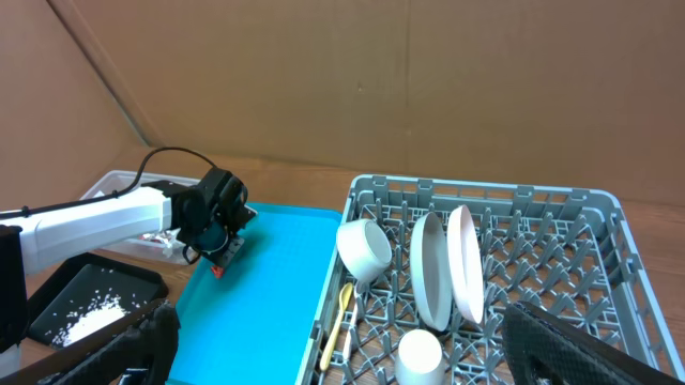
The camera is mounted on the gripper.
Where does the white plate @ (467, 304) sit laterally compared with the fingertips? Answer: right: 17.7 cm
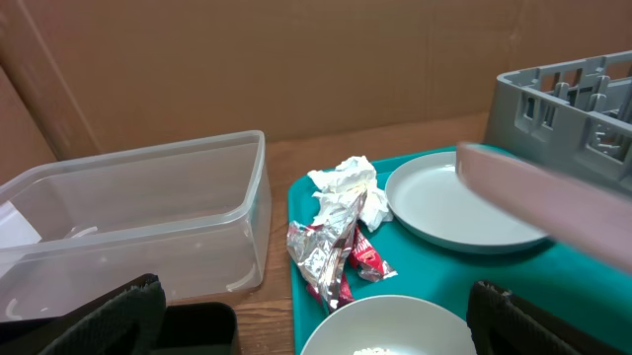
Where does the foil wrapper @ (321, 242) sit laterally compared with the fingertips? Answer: right: 0.4 cm
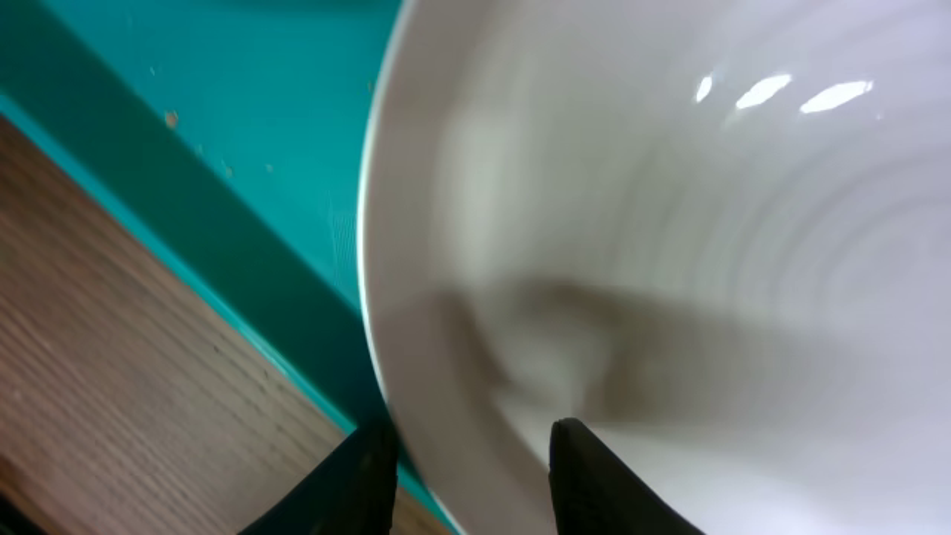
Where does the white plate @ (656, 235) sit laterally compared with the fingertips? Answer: right: 3.6 cm
